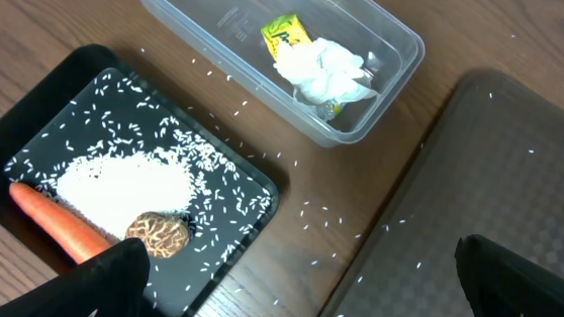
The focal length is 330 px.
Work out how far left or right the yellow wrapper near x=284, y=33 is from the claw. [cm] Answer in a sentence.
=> The sideways correction needed to align the end effector with the yellow wrapper near x=284, y=33 is 2.1 cm to the left.
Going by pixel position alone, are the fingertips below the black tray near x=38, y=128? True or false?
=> True.
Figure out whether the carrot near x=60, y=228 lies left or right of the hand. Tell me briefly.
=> The carrot near x=60, y=228 is positioned to the gripper's left.
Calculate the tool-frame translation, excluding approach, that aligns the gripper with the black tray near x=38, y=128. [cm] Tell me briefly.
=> It's 28.7 cm to the left and 7.4 cm down.
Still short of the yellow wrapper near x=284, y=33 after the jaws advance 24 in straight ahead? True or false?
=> false
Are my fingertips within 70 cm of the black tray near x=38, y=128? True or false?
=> true
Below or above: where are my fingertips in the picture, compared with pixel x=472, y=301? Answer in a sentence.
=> In the picture, the fingertips are above pixel x=472, y=301.
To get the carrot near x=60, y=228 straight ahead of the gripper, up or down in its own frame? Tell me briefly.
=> It's down.
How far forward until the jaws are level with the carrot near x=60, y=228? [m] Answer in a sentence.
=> The axial distance from the jaws to the carrot near x=60, y=228 is 0.176 m.
